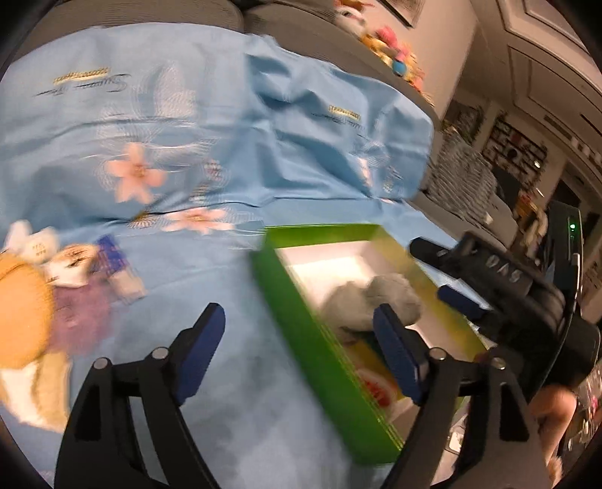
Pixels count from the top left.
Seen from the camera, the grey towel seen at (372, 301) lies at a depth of 249 mm.
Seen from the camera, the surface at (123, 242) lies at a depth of 254 mm.
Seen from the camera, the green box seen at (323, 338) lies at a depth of 177 mm.
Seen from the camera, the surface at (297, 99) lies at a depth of 400 mm.
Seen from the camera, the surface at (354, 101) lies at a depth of 495 mm.
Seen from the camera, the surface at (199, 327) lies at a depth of 90 mm.
